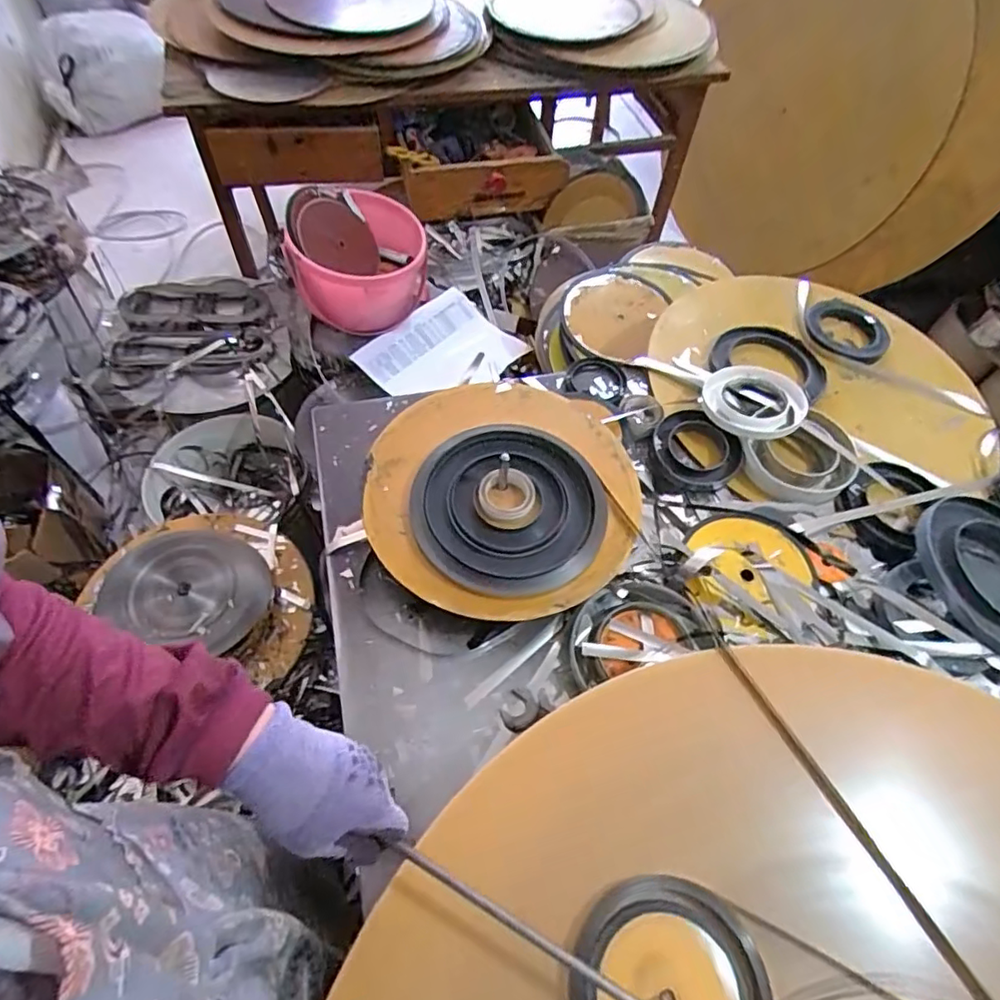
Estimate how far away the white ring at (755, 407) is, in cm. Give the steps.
Opposite edges: (700, 401), (808, 401)
True size ≈ 13.5 cm
Size in the image = 808 − 700 = 108 px
Focal length ≈ 590 px
Distance = focal length × true size / size in the image = 590 × 13.5 / 108 = 73.8 cm
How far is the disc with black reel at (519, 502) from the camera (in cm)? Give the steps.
Opposite edges: (362, 502), (642, 502)
True size ≈ 30.2 cm
Size in the image = 642 − 362 = 280 px
Distance = focal length × true size / size in the image = 590 × 30.2 / 280 = 63.6 cm
